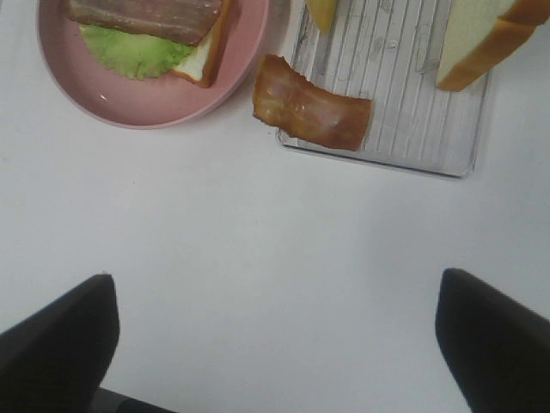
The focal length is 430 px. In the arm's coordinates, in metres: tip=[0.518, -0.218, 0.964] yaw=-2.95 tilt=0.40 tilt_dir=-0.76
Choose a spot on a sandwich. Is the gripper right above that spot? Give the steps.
Sandwich: pixel (142, 39)
Spot straight below the gripper: (336, 218)
Error right in the picture ≈ -0.161 m
Error up in the picture ≈ 0.145 m
Picture right, in the arm's axes = (cos(yaw), sin(yaw)) = (cos(-2.95), sin(-2.95)) = (-0.982, -0.190)
Picture up, in the arm's axes = (-sin(yaw), cos(yaw)) = (0.190, -0.982)
Move = error right * picture right + error up * picture up = -0.161 * (-0.982, -0.190) + 0.145 * (0.190, -0.982) = (0.186, -0.112) m
Goal = tip + move = (0.518, -0.218) + (0.186, -0.112) = (0.704, -0.330) m
Distance to move = sqrt(0.186^2 + (-0.112)^2) = 0.217 m
Lined up (within 0.02 m)? 0.217 >= 0.02, so no
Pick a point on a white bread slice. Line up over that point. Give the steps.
White bread slice: pixel (485, 29)
Spot straight below the gripper: (336, 218)
Error right in the picture ≈ 0.085 m
Error up in the picture ≈ 0.115 m
Picture right, in the arm's axes = (cos(yaw), sin(yaw)) = (cos(-2.95), sin(-2.95)) = (-0.982, -0.190)
Picture up, in the arm's axes = (-sin(yaw), cos(yaw)) = (0.190, -0.982)
Move = error right * picture right + error up * picture up = 0.085 * (-0.982, -0.190) + 0.115 * (0.190, -0.982) = (-0.062, -0.129) m
Goal = tip + move = (0.518, -0.218) + (-0.062, -0.129) = (0.456, -0.347) m
Distance to move = sqrt((-0.062)^2 + (-0.129)^2) = 0.143 m
Lined up already (within 0.02 m)? 0.143 >= 0.02, so no
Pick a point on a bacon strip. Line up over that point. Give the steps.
Bacon strip: pixel (314, 115)
Spot straight below the gripper: (336, 218)
Error right in the picture ≈ -0.019 m
Error up in the picture ≈ 0.082 m
Picture right, in the arm's axes = (cos(yaw), sin(yaw)) = (cos(-2.95), sin(-2.95)) = (-0.982, -0.190)
Picture up, in the arm's axes = (-sin(yaw), cos(yaw)) = (0.190, -0.982)
Move = error right * picture right + error up * picture up = -0.019 * (-0.982, -0.190) + 0.082 * (0.190, -0.982) = (0.034, -0.077) m
Goal = tip + move = (0.518, -0.218) + (0.034, -0.077) = (0.552, -0.295) m
Distance to move = sqrt(0.034^2 + (-0.077)^2) = 0.084 m
Lined up already (within 0.02 m)? 0.084 >= 0.02, so no
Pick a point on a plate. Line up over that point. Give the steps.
Plate: pixel (151, 103)
Spot straight below the gripper: (336, 218)
Error right in the picture ≈ -0.160 m
Error up in the picture ≈ 0.095 m
Picture right, in the arm's axes = (cos(yaw), sin(yaw)) = (cos(-2.95), sin(-2.95)) = (-0.982, -0.190)
Picture up, in the arm's axes = (-sin(yaw), cos(yaw)) = (0.190, -0.982)
Move = error right * picture right + error up * picture up = -0.160 * (-0.982, -0.190) + 0.095 * (0.190, -0.982) = (0.175, -0.063) m
Goal = tip + move = (0.518, -0.218) + (0.175, -0.063) = (0.693, -0.281) m
Distance to move = sqrt(0.175^2 + (-0.063)^2) = 0.186 m
Lined up already (within 0.02 m)? 0.186 >= 0.02, so no
